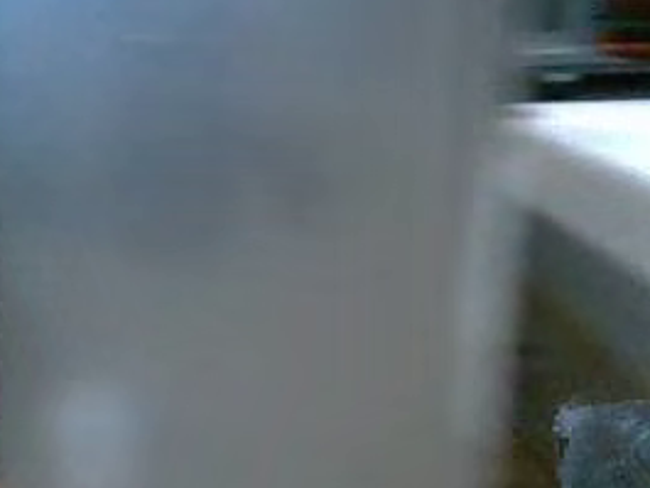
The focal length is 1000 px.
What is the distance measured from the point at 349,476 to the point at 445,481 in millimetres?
18

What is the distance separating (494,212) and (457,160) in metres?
0.012

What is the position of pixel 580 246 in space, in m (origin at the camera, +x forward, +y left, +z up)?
(0.414, -0.098, -0.002)

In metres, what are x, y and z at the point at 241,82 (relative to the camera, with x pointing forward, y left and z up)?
(0.165, 0.014, 0.026)

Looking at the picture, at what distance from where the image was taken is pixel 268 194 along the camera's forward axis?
17.1 centimetres

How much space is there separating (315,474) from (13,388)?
58 millimetres

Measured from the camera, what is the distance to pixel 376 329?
18.1cm

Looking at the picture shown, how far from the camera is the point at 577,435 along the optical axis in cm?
10.1

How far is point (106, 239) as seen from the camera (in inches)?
6.54

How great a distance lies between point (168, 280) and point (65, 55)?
0.135 ft

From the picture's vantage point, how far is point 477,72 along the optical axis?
6.81 inches

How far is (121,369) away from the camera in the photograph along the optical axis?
0.566ft

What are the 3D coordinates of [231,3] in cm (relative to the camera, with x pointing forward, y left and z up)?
(16.2, 1.5, 3.8)

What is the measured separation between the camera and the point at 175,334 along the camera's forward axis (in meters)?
0.173

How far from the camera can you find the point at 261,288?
174 mm

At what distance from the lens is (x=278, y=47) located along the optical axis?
16.5 centimetres

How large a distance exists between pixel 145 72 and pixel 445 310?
0.220 feet
